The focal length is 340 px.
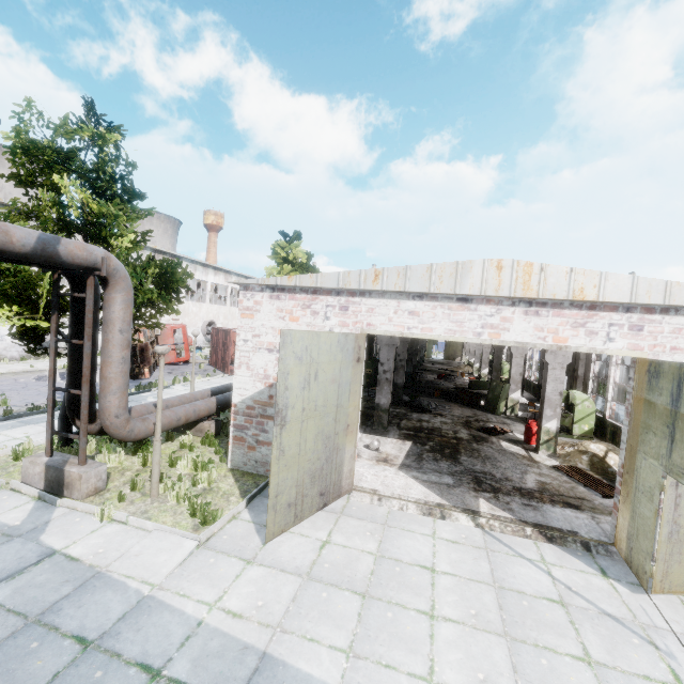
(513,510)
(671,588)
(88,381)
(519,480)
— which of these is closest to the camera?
(671,588)

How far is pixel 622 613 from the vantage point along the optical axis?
5.32m

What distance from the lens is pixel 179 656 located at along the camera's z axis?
13.5 feet

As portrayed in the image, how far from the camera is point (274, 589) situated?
17.2ft

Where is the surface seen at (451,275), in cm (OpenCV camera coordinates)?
(238, -145, 744)

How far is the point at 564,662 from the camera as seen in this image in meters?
4.44

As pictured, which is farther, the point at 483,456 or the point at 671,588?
the point at 483,456

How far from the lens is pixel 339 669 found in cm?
411

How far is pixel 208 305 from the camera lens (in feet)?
133

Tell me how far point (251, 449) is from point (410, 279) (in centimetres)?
601

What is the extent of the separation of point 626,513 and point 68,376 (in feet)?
40.3

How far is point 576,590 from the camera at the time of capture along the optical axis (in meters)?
5.75

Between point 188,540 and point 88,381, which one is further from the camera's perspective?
point 88,381

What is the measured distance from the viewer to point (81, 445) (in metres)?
7.47

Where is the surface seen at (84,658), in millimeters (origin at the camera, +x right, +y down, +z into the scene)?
(-2999, 3697, 3990)

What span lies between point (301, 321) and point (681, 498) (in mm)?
7853

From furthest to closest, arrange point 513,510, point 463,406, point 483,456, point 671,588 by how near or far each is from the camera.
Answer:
point 463,406 > point 483,456 > point 513,510 > point 671,588

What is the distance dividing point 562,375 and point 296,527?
10321 mm

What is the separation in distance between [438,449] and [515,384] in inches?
328

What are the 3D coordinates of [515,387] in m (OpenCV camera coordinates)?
(9.05, 2.37, 17.83)

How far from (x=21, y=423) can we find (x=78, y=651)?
34.6ft

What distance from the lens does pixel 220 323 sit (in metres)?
43.1

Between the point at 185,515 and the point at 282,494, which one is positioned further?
the point at 185,515
